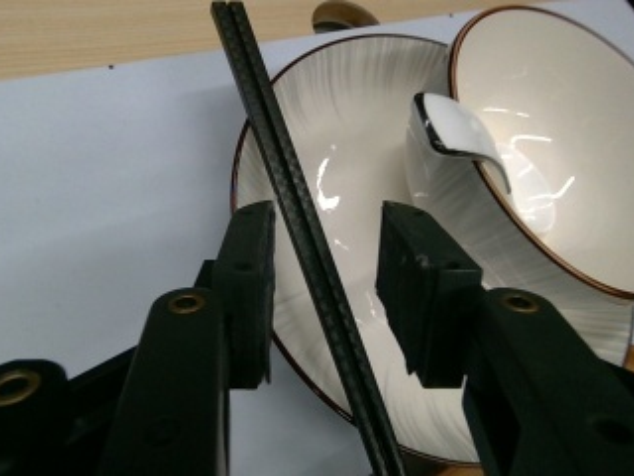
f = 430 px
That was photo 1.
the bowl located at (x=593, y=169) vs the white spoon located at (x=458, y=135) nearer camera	the white spoon
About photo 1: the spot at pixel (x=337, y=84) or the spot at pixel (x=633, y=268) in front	the spot at pixel (x=633, y=268)
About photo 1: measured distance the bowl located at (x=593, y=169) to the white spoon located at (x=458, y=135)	11.4 centimetres
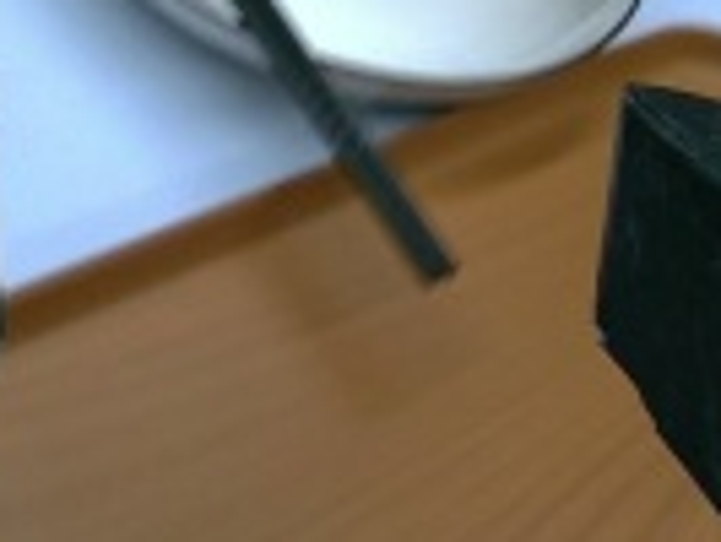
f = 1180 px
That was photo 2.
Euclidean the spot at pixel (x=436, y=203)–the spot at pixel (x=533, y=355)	4.5 centimetres
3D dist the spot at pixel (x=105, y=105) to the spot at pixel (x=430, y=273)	9.2 centimetres
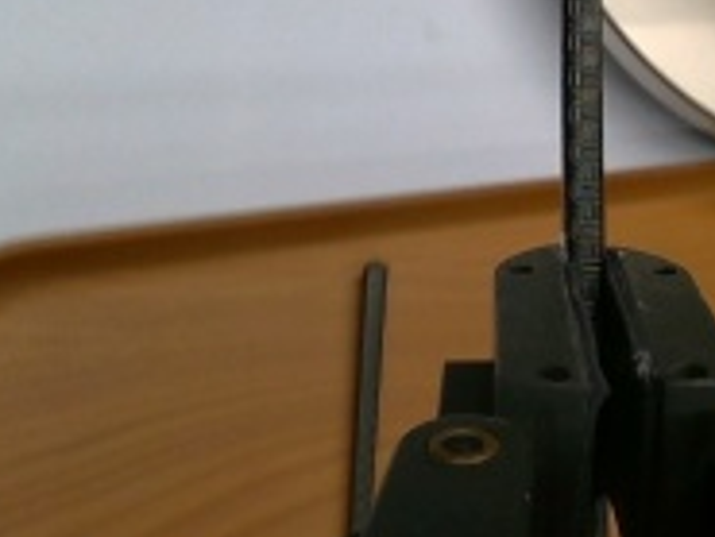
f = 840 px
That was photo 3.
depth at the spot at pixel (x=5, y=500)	19.9 centimetres
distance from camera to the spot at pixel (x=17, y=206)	22.3 centimetres
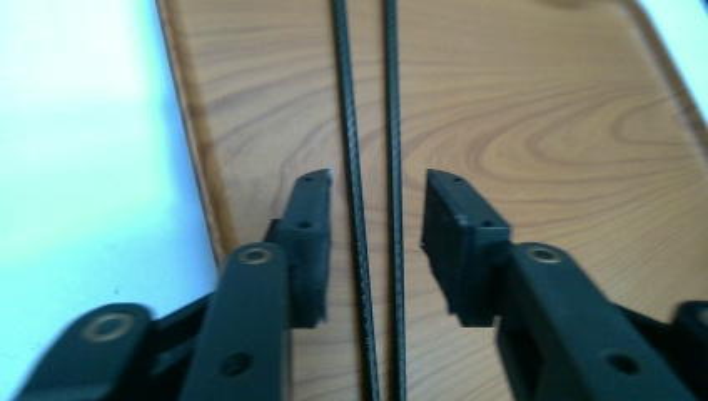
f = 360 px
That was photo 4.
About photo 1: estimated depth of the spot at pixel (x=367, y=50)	19.6 centimetres
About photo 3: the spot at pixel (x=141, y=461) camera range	20.8 centimetres
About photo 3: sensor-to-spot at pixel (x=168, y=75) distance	24.5 centimetres
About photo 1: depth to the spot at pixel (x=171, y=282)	16.0 centimetres
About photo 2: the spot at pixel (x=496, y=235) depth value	29.9 centimetres
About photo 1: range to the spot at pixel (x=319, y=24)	26.5 centimetres
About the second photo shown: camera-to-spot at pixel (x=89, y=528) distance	22.2 centimetres
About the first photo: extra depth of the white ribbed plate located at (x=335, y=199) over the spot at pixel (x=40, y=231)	3.4 centimetres
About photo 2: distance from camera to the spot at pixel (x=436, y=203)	29.9 centimetres
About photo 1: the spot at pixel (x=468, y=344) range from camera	7.6 centimetres
